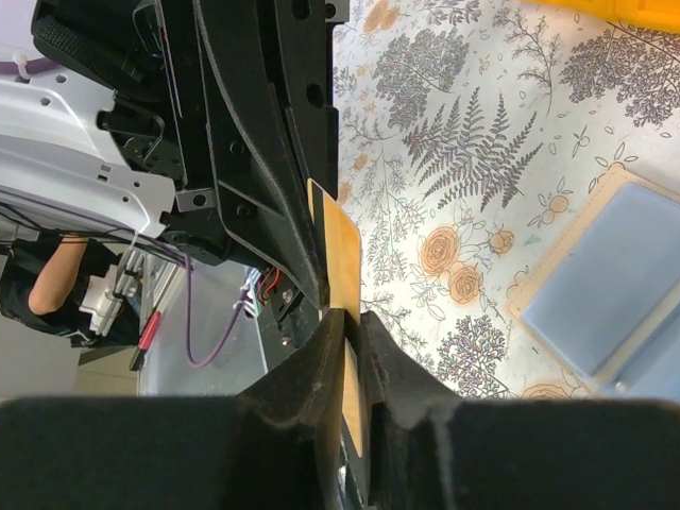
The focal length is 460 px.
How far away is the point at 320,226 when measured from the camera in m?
0.162

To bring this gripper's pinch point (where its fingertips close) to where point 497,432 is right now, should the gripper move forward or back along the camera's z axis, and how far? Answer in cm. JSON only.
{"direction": "back", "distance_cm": 11.8}

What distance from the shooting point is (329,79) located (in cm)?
19.0

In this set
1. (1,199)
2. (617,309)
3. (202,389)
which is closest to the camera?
(617,309)

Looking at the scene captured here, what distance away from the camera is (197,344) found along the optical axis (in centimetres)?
73.1

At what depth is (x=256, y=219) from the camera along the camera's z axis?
21.0 centimetres

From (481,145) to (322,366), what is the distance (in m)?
0.298

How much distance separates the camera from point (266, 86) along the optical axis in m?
0.174

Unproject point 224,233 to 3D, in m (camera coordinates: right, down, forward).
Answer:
(-0.125, -0.024, 0.503)

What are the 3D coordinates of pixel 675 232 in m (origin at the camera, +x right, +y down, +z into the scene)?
(0.157, -0.011, 0.208)

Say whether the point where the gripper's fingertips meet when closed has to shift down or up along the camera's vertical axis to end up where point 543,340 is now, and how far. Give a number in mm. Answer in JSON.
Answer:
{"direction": "down", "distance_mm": 28}

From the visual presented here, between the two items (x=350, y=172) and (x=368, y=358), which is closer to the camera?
(x=368, y=358)

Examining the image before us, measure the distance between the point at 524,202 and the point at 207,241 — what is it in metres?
0.331

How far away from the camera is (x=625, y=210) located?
0.756ft

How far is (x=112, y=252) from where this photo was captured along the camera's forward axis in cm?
150.6

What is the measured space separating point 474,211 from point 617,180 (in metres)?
0.105

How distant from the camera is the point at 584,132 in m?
0.278

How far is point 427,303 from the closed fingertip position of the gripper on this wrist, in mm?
206

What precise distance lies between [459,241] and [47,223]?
718mm

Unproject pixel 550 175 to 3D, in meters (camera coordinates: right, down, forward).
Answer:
(0.135, -0.051, 0.290)

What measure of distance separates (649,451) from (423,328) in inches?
12.49

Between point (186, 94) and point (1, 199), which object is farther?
point (1, 199)

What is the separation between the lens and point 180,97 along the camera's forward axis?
0.613 feet

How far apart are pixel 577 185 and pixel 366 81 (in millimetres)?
328

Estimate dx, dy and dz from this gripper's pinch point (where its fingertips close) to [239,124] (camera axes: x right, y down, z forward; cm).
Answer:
(-4.1, -6.8, 2.3)

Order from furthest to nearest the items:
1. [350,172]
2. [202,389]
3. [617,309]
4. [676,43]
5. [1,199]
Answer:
[1,199] → [202,389] → [350,172] → [676,43] → [617,309]
